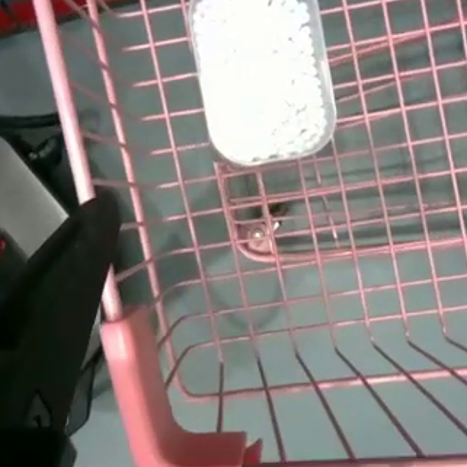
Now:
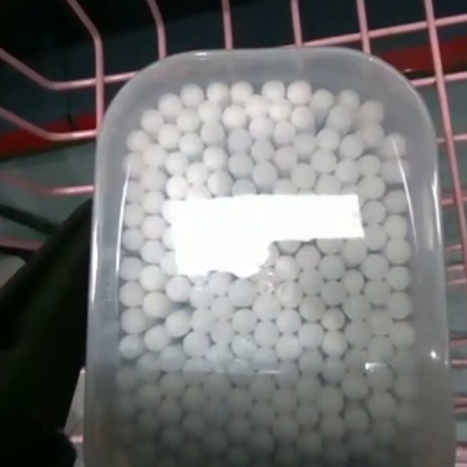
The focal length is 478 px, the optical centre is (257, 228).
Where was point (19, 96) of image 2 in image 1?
out of view
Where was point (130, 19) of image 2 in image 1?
out of view
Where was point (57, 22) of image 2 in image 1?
out of view
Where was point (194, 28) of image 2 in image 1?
out of view
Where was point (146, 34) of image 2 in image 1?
out of view
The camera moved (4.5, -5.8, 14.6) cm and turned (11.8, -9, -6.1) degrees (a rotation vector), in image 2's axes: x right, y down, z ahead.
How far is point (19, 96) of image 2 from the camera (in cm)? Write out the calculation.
Same point in image 1: out of view, so can't triangulate
Estimated depth ≈ 80.8 cm
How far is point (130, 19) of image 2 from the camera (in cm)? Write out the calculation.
Same point in image 1: out of view, so can't triangulate
Estimated depth ≈ 73.3 cm
